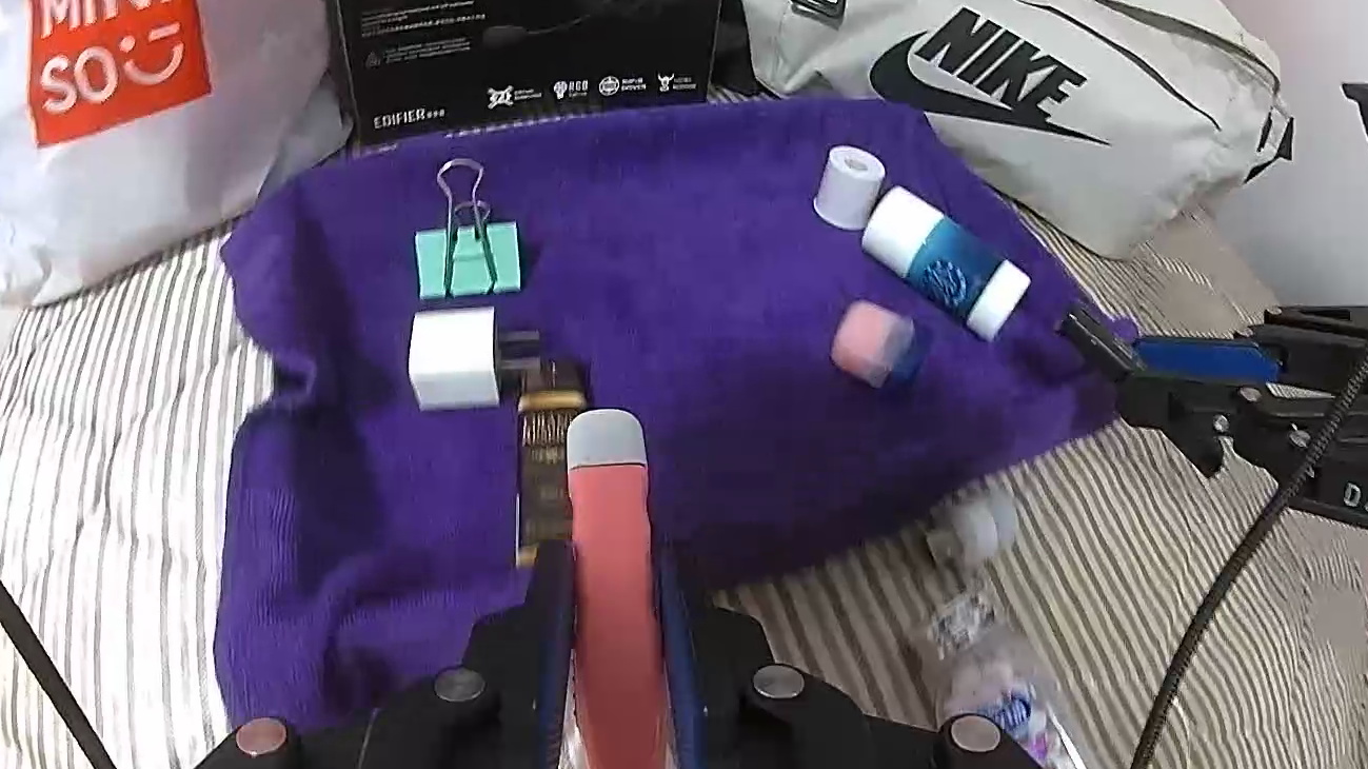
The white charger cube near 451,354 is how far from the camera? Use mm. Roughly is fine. 205 millimeters.
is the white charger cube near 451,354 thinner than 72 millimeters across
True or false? True.
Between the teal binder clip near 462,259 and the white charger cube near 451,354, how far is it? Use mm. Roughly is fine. 60 millimeters.
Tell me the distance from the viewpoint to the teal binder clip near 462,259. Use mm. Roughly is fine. 249 millimeters.
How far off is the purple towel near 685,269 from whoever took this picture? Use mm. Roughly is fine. 270 millimeters.
